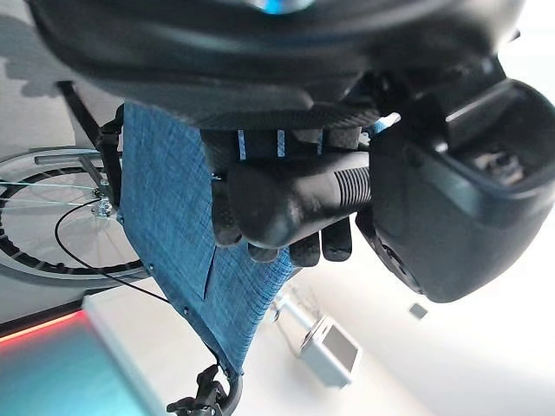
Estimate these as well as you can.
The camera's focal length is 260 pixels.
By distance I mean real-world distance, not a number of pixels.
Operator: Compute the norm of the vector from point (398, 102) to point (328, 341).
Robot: 61.6 inches
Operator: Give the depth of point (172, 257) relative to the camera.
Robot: 18.2 inches
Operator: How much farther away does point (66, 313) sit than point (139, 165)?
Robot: 27.2 inches
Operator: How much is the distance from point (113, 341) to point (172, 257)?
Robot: 37.8 inches
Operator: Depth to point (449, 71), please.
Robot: 2.1 inches
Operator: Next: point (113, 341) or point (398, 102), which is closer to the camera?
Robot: point (398, 102)
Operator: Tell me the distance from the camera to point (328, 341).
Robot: 57.0 inches
